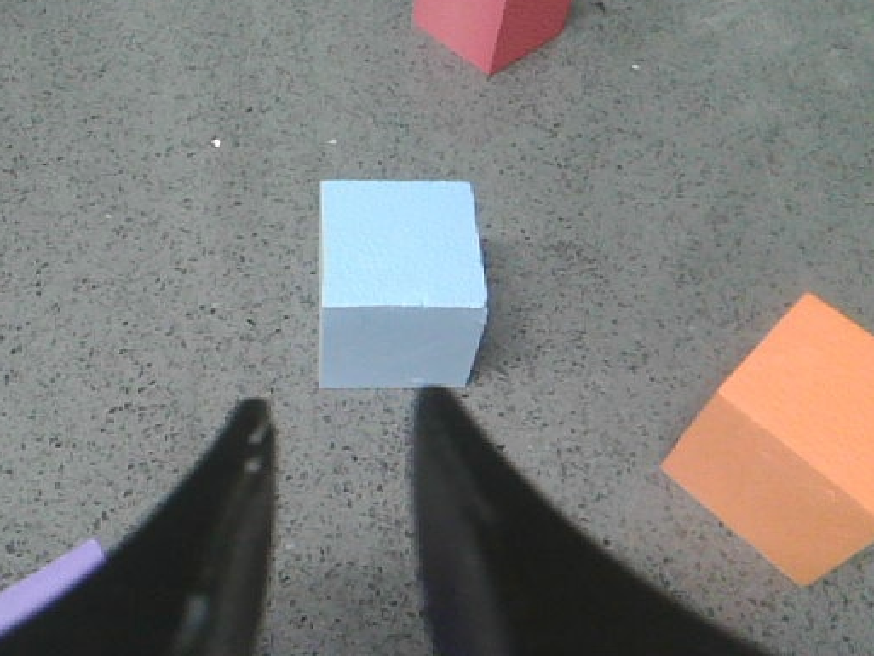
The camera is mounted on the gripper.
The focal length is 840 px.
Along the approach vector, what's the offset from the TCP to the orange cube at (782, 455)? Roughly is fine.
around 0.13 meters
tcp to the pale blue block along the approach axis, how far
Roughly is fine.
around 0.19 meters
Is the pale blue block to the gripper's left or to its right?
right
